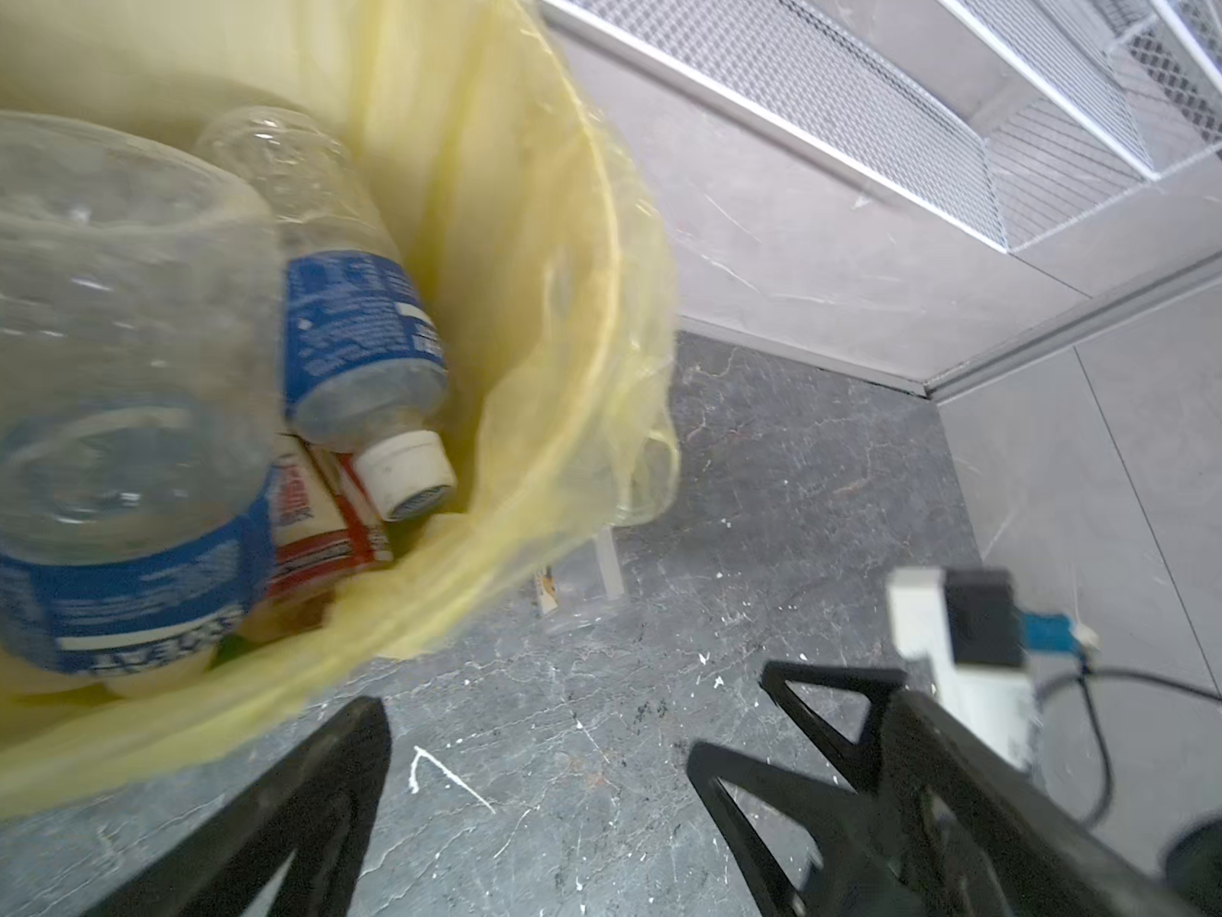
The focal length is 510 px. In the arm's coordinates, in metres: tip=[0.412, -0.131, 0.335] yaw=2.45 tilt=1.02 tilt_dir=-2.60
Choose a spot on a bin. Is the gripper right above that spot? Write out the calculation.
Bin: pixel (505, 183)
Going straight down, the gripper lands at: (410, 720)
Error right in the image ≈ -0.028 m, after correcting for the viewing angle (in raw pixels, the point is right of the landing spot)
Error up in the image ≈ 0.190 m
Image right, in the arm's axes = (cos(yaw), sin(yaw)) = (cos(2.45), sin(2.45)) = (-0.770, 0.638)
Image up, in the arm's axes = (-sin(yaw), cos(yaw)) = (-0.638, -0.770)
Move = error right · image right + error up · image up = -0.028 · (-0.770, 0.638) + 0.190 · (-0.638, -0.770) = (-0.100, -0.164) m
Goal = tip + move = (0.412, -0.131) + (-0.100, -0.164) = (0.312, -0.295) m
Length of the move = √((-0.100)² + (-0.164)²) = 0.192 m
Lined up (within 0.02 m)? 0.192 ≥ 0.02, so no
